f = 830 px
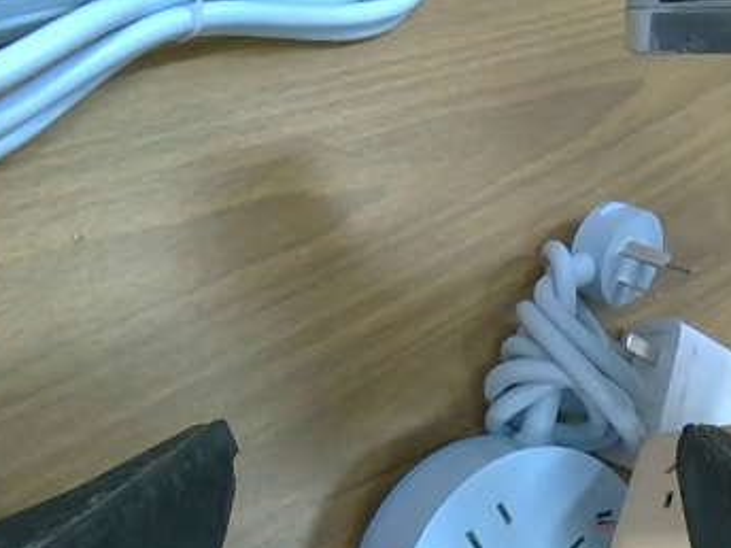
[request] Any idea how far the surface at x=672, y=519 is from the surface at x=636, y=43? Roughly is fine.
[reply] roughly 12 cm
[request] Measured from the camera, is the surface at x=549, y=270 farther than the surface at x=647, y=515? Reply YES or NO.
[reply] YES
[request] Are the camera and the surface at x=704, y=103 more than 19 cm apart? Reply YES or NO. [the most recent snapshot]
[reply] YES
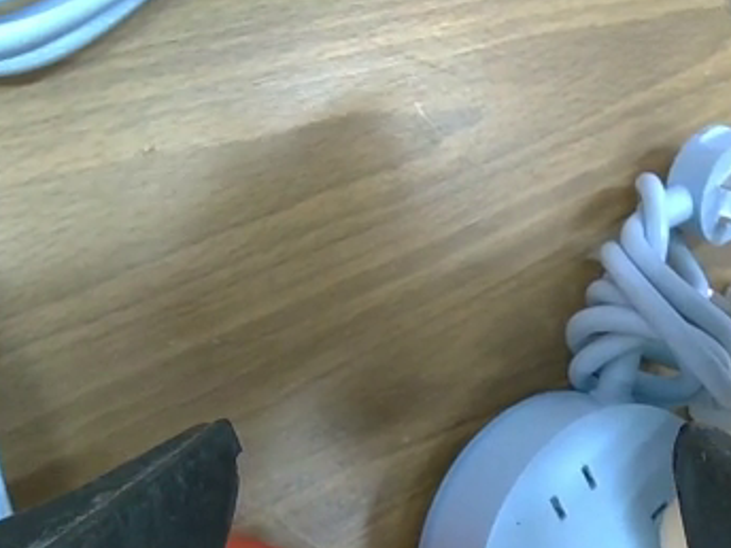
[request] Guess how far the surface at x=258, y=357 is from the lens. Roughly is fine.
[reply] roughly 22 cm
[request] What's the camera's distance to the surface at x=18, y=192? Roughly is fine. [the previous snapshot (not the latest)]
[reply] roughly 23 cm
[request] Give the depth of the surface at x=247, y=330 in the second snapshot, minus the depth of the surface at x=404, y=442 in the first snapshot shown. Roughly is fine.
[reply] -5 cm
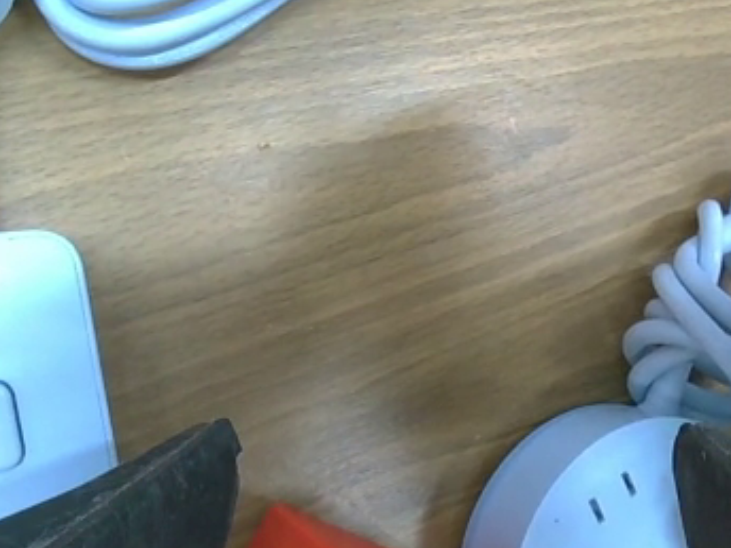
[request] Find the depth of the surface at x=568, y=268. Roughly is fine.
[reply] roughly 25 cm
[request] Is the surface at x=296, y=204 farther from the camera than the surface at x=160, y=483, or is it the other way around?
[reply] the surface at x=296, y=204
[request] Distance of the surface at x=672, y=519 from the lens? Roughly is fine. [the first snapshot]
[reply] roughly 21 cm
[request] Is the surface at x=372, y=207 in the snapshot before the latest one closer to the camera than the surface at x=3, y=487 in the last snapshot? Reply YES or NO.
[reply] NO
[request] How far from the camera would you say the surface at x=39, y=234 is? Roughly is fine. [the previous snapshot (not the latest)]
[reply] roughly 20 cm
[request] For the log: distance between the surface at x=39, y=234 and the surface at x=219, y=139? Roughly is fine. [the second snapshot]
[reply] roughly 5 cm
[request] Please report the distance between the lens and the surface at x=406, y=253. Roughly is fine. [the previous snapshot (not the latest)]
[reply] roughly 24 cm
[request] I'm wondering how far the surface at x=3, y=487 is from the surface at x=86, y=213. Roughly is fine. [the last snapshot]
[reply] roughly 7 cm
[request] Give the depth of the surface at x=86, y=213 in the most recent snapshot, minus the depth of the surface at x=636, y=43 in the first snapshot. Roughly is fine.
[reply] 5 cm
